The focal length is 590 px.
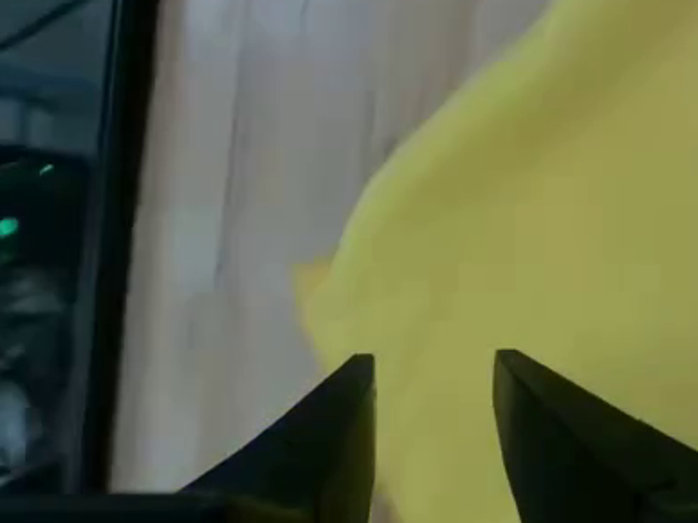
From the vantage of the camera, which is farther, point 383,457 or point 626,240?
point 383,457

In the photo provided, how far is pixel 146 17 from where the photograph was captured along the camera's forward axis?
1.116 ft

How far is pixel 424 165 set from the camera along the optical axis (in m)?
0.172

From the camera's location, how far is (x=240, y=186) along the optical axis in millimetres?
263

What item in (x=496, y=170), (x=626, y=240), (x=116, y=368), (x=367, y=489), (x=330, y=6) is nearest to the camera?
(x=367, y=489)

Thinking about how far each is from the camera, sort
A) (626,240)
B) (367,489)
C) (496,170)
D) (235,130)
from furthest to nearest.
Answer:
(235,130) → (496,170) → (626,240) → (367,489)

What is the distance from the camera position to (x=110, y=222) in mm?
341

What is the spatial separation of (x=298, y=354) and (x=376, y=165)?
0.258 feet

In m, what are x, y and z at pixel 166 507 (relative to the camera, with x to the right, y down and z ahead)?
(-0.011, 0.015, 0.035)

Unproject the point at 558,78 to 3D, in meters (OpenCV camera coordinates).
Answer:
(0.053, -0.046, 0.146)

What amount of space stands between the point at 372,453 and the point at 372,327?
99 mm

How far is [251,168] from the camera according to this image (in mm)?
258

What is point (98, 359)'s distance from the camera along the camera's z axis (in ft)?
1.131

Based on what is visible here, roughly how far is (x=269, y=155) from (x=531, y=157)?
5.05 inches

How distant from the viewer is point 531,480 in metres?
0.084

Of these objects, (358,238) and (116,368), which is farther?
(116,368)

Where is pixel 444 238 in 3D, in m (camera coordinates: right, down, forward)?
(0.028, -0.007, 0.172)

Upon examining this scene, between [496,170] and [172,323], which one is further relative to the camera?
[172,323]

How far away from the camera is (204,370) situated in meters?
0.278

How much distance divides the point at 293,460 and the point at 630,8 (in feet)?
0.438

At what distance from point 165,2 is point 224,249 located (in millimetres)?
159

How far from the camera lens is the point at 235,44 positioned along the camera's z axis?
0.275 metres
